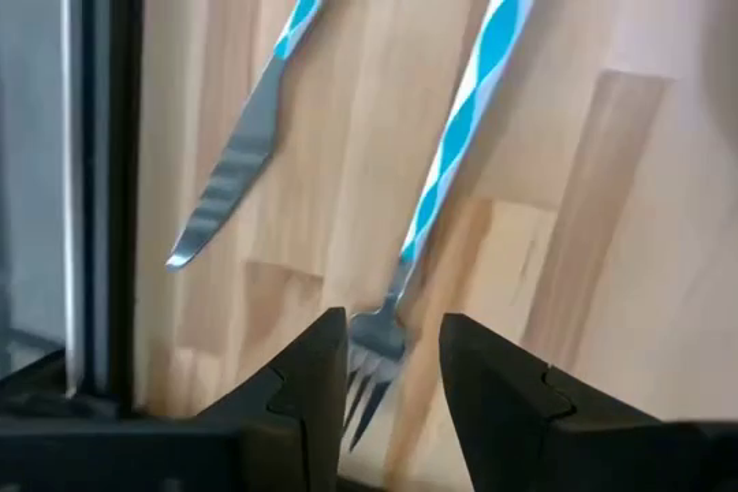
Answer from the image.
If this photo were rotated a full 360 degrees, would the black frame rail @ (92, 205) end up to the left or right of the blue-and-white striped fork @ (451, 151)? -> left
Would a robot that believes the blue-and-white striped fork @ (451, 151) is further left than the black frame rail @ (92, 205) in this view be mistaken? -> yes
